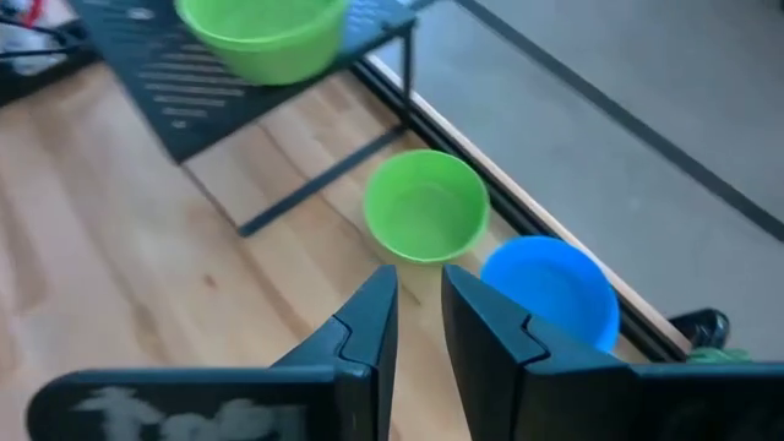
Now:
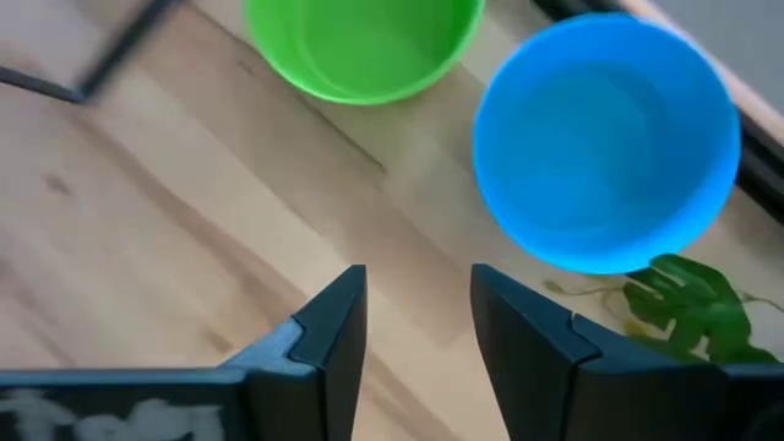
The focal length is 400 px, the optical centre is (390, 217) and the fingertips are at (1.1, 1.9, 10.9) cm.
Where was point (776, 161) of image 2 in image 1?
[639, 321]
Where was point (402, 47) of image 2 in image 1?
[437, 236]
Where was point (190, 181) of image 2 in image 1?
[296, 292]
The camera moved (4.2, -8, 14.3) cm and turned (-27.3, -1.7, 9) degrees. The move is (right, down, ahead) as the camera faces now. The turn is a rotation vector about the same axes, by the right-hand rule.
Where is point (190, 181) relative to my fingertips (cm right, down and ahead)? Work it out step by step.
Same point in image 1: (296, 292)
Lens distortion: small
Corrected for the turn = (296, 292) rotated by (27.3, 1.7, -9) degrees = (305, 112)
Parallax in x = 305 − 190 = 115 px
Pixels from centre = 305 − 390 = -85 px
Depth = (focal length × move right − pixels from centre × move ahead) / parallax = (400 × 4.2 − (-85) × 14.3) / 115 = (1680 − (-1215.5)) / 115 = 2895.5 / 115 = 25.2 cm
Right of the camera = (x − centre x) × depth / focal length = (190 − 390) × 25.2 / 400 = -12.6 cm
Down from the camera = (y − centre y) × depth / focal length = (181 − 217) × 25.2 / 400 = -2.3 cm
Offset = (right, down, depth) − fingertips = (-12.6, -2.3, 25.2) − (1.1, 1.9, 10.9) = (-13.7, -4.2, 14.3) cm
Between the fingers? no
